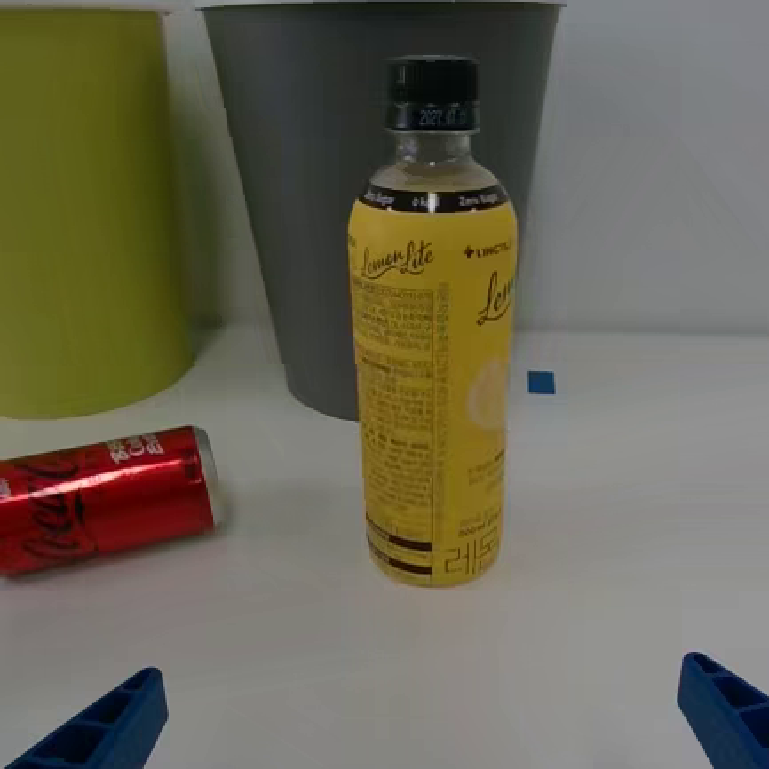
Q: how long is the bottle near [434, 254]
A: About 20.4 cm.
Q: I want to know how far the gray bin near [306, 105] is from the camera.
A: About 34.0 cm.
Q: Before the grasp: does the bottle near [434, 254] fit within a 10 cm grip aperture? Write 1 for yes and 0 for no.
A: 1
